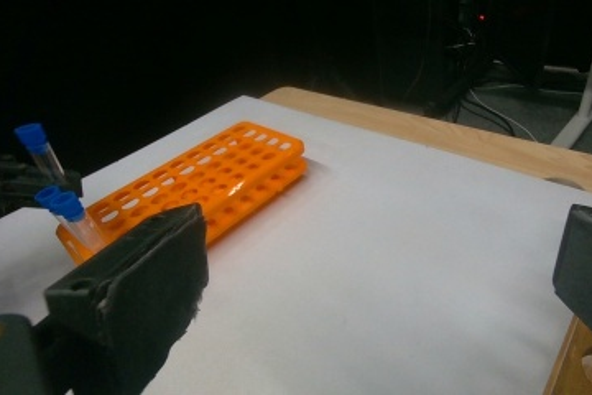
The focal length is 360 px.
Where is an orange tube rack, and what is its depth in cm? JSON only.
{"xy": [231, 173], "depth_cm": 38.2}
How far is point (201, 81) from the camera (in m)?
1.230
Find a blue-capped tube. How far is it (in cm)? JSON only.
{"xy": [30, 132], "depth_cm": 24.9}
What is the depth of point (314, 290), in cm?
30.6
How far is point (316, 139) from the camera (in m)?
0.507
